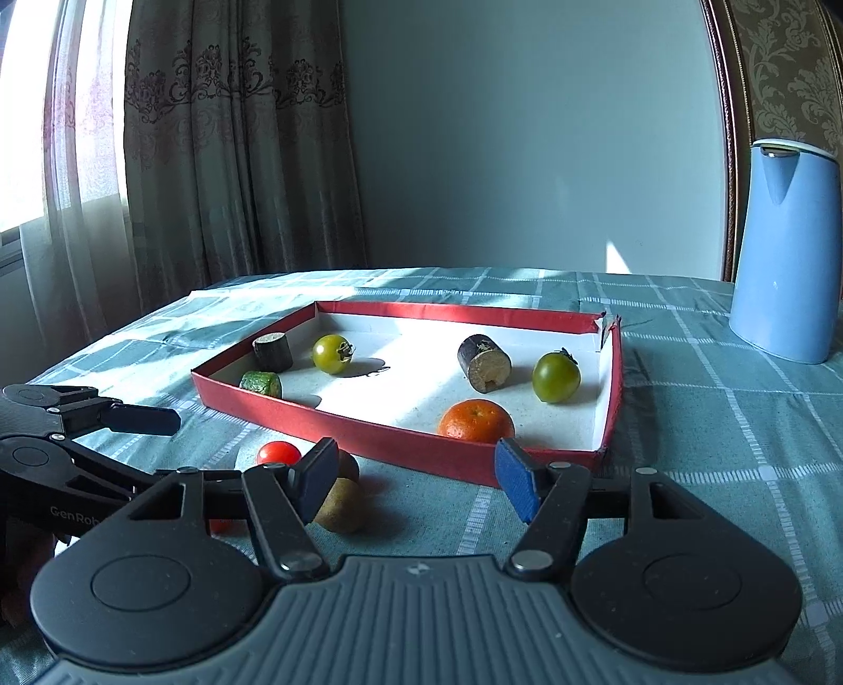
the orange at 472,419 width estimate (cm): 4
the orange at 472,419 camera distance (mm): 209
